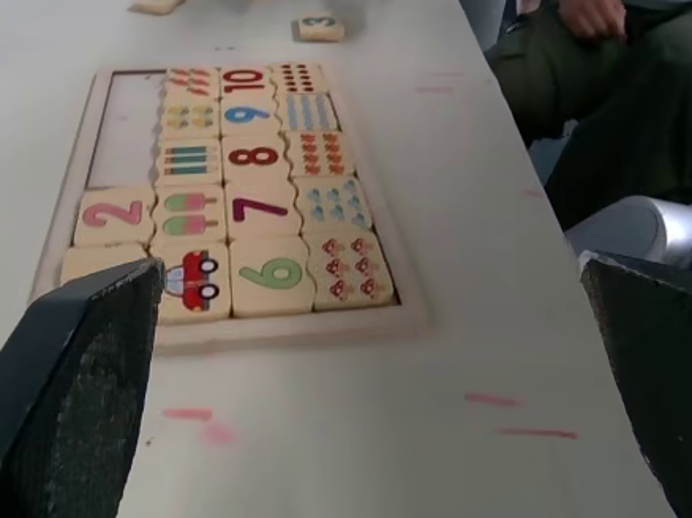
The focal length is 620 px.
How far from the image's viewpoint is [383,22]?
40.8cm

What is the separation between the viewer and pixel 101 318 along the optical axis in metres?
0.07

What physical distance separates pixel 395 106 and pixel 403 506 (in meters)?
0.21

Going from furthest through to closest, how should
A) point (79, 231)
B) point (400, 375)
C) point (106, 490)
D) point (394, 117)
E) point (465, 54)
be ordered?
1. point (465, 54)
2. point (394, 117)
3. point (79, 231)
4. point (400, 375)
5. point (106, 490)

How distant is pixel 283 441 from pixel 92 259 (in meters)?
0.10

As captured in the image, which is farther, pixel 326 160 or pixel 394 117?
pixel 394 117

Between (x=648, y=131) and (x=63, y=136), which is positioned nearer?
(x=63, y=136)

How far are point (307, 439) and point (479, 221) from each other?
123mm

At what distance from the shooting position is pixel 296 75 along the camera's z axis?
1.093 ft

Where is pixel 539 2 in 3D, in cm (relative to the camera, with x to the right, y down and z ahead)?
(30.2, -40.1, 95.9)

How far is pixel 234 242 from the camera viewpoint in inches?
9.14

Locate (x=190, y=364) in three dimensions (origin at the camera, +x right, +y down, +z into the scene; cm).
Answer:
(-4.9, 3.2, 19.8)

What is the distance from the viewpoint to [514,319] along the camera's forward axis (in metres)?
0.22

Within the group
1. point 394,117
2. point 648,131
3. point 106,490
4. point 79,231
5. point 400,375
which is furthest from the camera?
point 648,131

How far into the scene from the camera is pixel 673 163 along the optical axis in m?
0.91

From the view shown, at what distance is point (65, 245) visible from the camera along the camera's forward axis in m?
0.23

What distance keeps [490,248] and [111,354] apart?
192 millimetres

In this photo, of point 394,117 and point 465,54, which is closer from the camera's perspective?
point 394,117

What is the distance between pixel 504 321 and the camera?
0.725 feet

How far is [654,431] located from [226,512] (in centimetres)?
11.5

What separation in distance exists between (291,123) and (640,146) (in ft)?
2.50

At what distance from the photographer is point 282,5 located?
16.53 inches

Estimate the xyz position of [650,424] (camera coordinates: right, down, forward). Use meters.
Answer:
(0.040, 0.022, 0.087)
